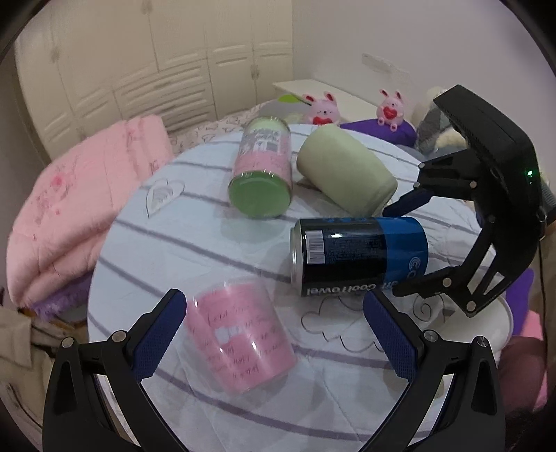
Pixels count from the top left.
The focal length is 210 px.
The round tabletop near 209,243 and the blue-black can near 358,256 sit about 14.3 cm from each other.
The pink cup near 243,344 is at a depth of 10.7 cm.
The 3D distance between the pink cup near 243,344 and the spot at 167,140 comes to 105.1 cm.
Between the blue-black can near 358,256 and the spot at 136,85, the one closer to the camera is the blue-black can near 358,256.
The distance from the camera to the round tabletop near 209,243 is 21.1 cm.
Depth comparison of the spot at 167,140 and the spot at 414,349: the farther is the spot at 167,140.
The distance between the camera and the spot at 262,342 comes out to 11.1 cm.
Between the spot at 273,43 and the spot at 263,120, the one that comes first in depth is the spot at 263,120.
